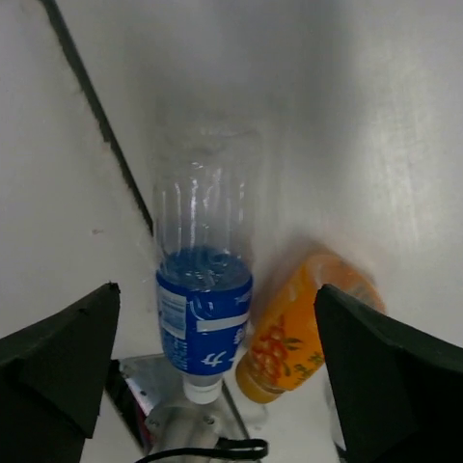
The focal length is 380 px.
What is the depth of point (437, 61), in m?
0.199
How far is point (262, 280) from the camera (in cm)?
28.3
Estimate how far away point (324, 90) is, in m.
0.219
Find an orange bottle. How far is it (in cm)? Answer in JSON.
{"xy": [285, 356], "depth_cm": 23.5}
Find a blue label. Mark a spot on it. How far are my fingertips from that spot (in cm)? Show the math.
Where the fingertips would meet: at (216, 291), depth ≈ 14.9 cm
Blue label: at (203, 323), depth ≈ 23.8 cm
Forward = object depth - fingertip depth = 23.8 - 14.9 = 8.9 cm
Right of the fingertips ≈ -1.0 cm
Down from the fingertips ≈ 3.3 cm
Straight-line distance = √(forward² + right² + down²) = √(8.9² + (-1.0)² + 3.3²) = 9.5 cm
